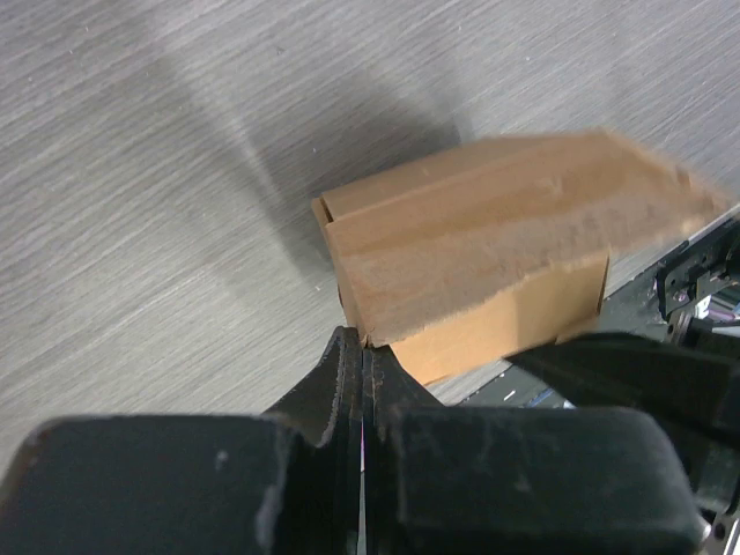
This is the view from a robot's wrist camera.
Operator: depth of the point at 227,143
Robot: Maybe 9 in.
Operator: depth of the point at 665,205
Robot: Maybe 5 in.
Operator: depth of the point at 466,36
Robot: Maybe 10 in.
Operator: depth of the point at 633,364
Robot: Maybe 7 in.
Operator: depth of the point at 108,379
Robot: Maybe 10 in.
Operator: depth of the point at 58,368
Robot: Maybe 10 in.
